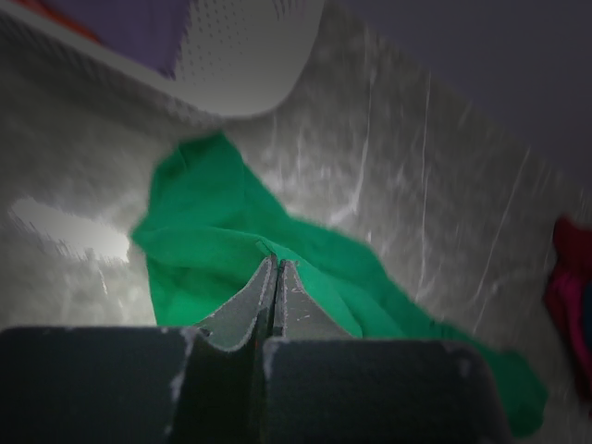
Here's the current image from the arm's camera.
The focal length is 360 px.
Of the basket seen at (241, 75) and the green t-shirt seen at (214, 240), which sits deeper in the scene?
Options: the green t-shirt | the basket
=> the basket
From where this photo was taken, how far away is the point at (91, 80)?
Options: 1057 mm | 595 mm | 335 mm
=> 335 mm
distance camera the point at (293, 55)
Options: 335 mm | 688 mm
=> 335 mm
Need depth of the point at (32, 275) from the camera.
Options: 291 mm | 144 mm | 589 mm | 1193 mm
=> 291 mm
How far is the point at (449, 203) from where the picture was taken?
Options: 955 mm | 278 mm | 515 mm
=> 515 mm
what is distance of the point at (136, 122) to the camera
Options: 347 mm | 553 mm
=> 347 mm
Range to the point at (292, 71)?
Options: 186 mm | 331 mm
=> 331 mm
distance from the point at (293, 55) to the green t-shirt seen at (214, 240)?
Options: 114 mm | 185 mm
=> 185 mm
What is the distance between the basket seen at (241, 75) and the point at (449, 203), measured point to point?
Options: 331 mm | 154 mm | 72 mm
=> 331 mm
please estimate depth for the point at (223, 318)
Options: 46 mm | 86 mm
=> 86 mm
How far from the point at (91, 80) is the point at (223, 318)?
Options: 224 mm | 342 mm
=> 342 mm
